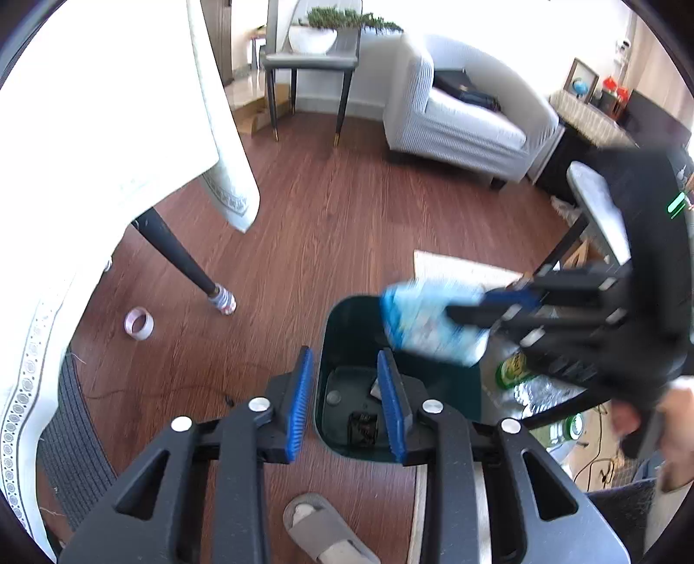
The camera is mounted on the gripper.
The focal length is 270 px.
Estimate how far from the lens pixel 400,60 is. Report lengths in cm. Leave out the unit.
73.3
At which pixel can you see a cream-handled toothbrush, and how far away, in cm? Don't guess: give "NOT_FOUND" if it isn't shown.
NOT_FOUND
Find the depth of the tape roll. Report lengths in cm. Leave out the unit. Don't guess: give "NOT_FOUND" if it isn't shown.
55.2
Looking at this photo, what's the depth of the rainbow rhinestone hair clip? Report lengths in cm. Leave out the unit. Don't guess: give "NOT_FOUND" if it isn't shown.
NOT_FOUND
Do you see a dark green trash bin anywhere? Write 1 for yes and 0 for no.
1
